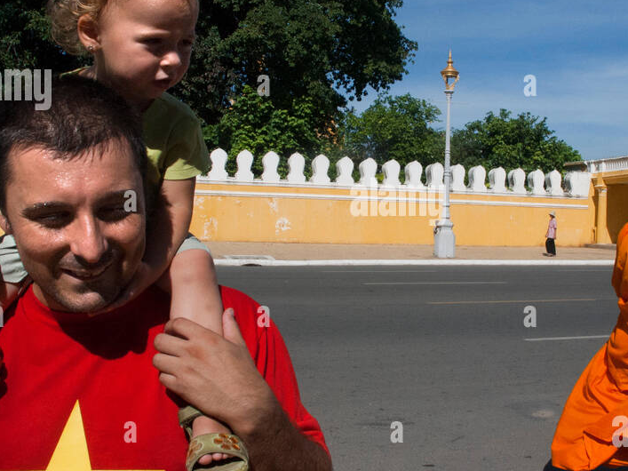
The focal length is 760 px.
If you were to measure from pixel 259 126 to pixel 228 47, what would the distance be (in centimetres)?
313

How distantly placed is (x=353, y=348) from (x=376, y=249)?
51.1ft

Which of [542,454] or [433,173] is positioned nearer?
[542,454]

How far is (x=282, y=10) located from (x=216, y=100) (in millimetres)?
5146

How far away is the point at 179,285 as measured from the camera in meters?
1.67

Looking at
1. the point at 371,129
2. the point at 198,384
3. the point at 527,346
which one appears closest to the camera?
the point at 198,384

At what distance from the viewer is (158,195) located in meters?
1.96

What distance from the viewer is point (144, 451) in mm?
1455

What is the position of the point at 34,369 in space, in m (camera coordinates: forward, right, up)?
(1.50, -0.52, -0.25)

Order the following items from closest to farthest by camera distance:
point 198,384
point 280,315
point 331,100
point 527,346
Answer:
point 198,384
point 527,346
point 280,315
point 331,100

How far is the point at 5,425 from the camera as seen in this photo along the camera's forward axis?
4.84 feet

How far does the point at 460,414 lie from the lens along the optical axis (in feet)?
18.6

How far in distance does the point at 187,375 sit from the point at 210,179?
2159 cm

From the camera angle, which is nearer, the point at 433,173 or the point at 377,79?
the point at 433,173

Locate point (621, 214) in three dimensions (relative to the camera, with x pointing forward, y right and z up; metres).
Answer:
(30.81, 12.86, 0.88)

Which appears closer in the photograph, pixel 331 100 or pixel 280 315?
pixel 280 315

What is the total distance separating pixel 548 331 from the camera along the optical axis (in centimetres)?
919

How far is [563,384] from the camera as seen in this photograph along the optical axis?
6.58m

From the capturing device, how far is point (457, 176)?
1019 inches

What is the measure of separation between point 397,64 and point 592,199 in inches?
428

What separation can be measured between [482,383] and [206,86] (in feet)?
83.9

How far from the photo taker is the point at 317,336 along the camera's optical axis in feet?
28.0

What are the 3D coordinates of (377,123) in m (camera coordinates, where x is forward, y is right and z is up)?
(48.30, 4.03, 7.12)
